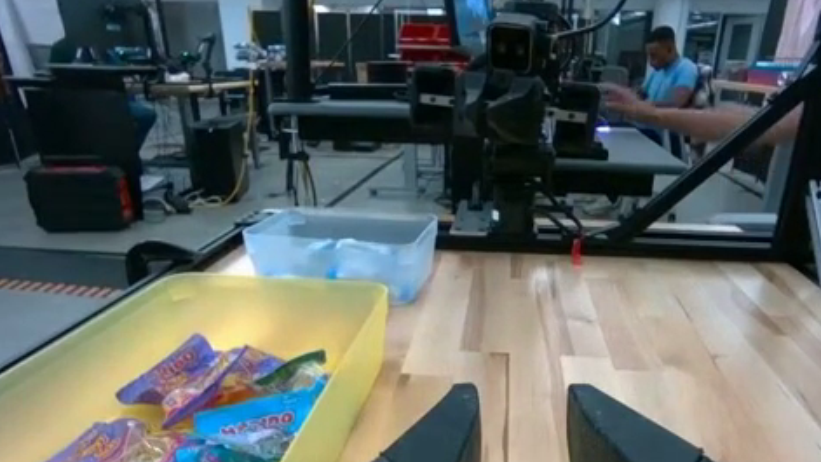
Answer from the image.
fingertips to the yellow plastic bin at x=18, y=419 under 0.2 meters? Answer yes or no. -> No.
